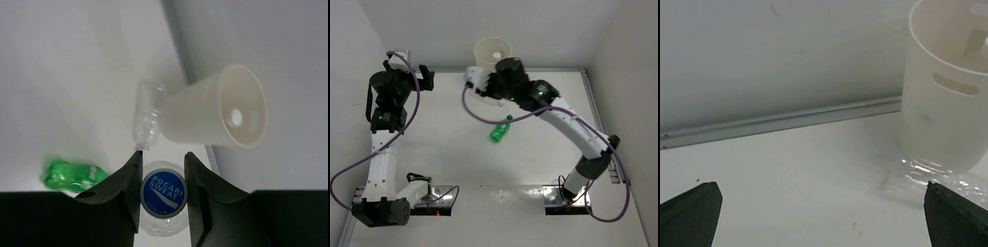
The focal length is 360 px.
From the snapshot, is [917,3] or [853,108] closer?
[917,3]

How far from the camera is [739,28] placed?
0.605 m

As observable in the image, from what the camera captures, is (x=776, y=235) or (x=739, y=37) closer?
(x=776, y=235)

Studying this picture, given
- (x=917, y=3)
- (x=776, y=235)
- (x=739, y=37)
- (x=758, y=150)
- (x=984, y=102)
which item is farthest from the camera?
(x=758, y=150)

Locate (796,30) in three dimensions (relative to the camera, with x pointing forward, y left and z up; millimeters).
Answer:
(624, 46, 157)

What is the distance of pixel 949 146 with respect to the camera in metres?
0.538

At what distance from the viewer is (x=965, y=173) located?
58.4cm

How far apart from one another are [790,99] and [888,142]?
0.218m

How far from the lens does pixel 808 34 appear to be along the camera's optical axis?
63.3 cm

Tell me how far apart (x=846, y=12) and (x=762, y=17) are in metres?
0.138

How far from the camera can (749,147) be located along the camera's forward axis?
26.25 inches

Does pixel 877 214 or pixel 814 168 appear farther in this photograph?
pixel 814 168

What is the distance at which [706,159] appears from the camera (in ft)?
2.141

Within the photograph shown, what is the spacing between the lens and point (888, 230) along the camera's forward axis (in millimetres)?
549

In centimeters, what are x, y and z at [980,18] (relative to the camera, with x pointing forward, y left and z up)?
(55.6, -24.2, 16.3)

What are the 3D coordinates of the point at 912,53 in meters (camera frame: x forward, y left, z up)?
(0.481, -0.118, 0.092)

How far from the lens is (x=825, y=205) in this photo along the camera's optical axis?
58.3 centimetres

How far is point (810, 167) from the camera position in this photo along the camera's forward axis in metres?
0.631

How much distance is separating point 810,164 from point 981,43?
34.7 centimetres

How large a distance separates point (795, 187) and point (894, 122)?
23.0 cm

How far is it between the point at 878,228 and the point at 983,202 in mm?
170

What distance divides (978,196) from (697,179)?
18.52 inches

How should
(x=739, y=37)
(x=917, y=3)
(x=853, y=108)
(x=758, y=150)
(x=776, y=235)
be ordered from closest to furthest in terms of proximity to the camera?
1. (x=917, y=3)
2. (x=776, y=235)
3. (x=739, y=37)
4. (x=758, y=150)
5. (x=853, y=108)
